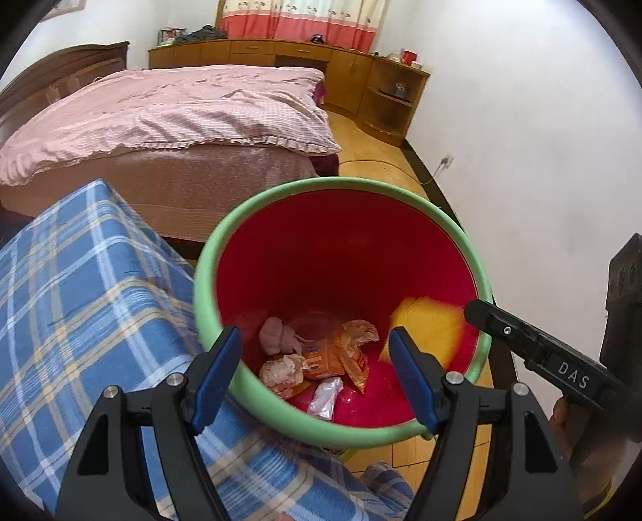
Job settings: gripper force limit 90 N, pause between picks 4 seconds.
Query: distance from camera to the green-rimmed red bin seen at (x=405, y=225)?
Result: 25.9 centimeters
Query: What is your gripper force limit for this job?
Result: 90 N
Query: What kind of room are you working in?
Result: A bedroom
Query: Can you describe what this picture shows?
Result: An open black gripper with blue pads is over a red bin with a green rim holding some wrappers and other litter, with blue plaid fabric beside it and a pink-covered bed and wooden furniture behind.
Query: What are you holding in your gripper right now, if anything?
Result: Nothing, the jaws are open
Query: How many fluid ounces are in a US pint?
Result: There are 16 US fluid ounces in a US pint.
